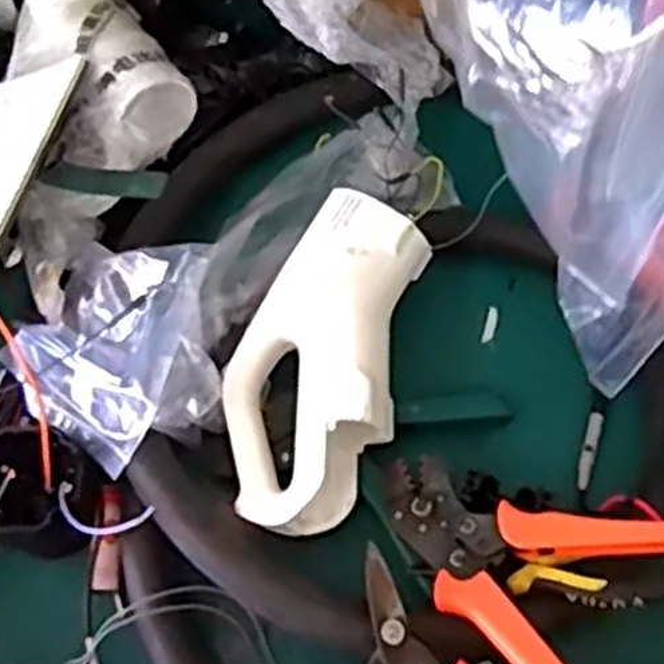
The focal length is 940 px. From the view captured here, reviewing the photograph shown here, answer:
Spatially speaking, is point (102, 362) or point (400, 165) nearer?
point (102, 362)

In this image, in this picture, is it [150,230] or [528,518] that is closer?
[528,518]

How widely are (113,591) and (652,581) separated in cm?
33.5

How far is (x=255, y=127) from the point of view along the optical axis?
29.85 inches

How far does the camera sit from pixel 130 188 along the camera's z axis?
2.177ft

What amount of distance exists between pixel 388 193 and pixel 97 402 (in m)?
0.263

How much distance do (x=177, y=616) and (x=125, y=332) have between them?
0.595 feet

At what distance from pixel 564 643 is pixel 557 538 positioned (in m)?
0.081

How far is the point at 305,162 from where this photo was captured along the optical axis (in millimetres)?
715

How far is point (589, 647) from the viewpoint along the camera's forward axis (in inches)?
23.89

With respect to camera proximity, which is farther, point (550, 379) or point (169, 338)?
point (550, 379)

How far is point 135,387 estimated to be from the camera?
0.596 meters

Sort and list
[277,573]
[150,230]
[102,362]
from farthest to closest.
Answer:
[150,230], [102,362], [277,573]

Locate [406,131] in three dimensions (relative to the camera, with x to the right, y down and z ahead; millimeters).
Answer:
(59, -157, 729)

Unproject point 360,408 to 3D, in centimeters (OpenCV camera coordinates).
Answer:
(1.8, 4.7, 58.9)

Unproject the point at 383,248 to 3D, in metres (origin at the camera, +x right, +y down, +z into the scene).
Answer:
(0.035, -0.056, 0.626)

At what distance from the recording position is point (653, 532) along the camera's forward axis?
1.846ft

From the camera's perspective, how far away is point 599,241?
0.604 metres

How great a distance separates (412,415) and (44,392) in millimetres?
243

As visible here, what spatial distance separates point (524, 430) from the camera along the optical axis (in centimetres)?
66.6

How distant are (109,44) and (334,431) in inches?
13.71

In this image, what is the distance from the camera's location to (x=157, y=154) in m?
0.714

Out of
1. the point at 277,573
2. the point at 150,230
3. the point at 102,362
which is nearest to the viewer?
the point at 277,573
